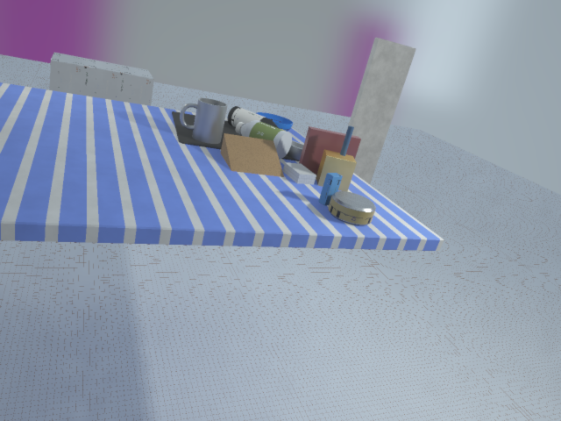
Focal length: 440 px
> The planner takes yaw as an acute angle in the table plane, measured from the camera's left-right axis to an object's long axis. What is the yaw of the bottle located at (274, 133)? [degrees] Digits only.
33
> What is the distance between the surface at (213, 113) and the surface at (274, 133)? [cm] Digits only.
15.0
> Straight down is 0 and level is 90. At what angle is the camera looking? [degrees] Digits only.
68
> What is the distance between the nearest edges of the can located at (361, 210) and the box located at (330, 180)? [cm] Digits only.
0.7
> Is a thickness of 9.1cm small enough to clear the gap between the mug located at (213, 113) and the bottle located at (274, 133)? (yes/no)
No.
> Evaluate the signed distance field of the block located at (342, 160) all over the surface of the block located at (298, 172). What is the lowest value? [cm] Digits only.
0.9
